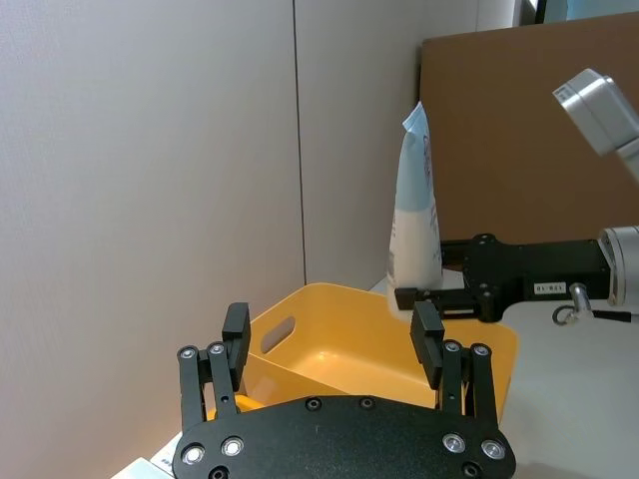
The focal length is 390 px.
Which one is farther, camera-wise: the spot at (27, 39) or the spot at (395, 458)?
Answer: The spot at (27, 39) lies farther out.
What's the distance from my viewpoint to the spot at (192, 324)? (Unit: cm) A rough figure will do.
Answer: About 44 cm from the camera.
Not the pixel distance, the real one: how far is the spot at (395, 458) from the spot at (251, 178)? (Unit: cm) A rough figure will do.
Answer: approx 41 cm
I need to know: is the spot at (137, 246) over 20 cm from the camera? (yes/no)
Answer: Yes
Measure the straight-line distance from the spot at (120, 172) to the spot at (137, 246). (Unit: cm) A rough figure will do.
Answer: ~7 cm
Which of the spot at (251, 178) or the spot at (120, 172) is the shorter distance from the camera?
Answer: Pretty sure it's the spot at (120, 172).
